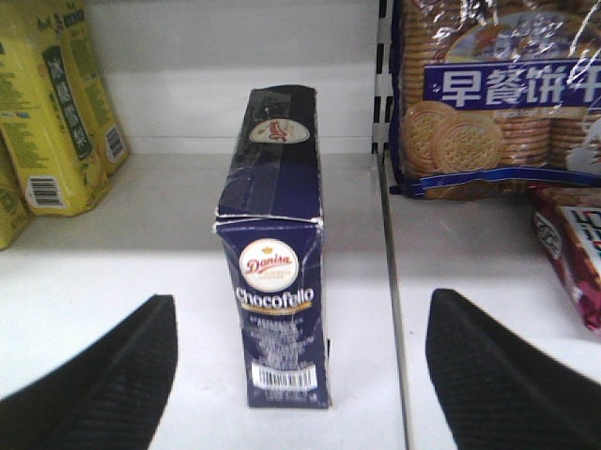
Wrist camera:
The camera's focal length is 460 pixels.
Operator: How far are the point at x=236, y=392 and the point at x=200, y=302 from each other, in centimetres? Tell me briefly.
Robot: The real-world distance between the point at x=236, y=392 and the point at x=200, y=302 is approximately 7.8 centimetres.
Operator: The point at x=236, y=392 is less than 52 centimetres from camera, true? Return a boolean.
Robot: true
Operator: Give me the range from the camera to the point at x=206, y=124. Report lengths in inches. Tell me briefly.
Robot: Relative to the camera, the point at x=206, y=124 sits at a depth of 19.1 inches.
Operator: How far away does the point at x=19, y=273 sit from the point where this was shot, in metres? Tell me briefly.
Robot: The camera is separated from the point at x=19, y=273 by 0.348 metres.
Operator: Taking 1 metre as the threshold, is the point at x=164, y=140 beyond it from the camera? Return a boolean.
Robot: false
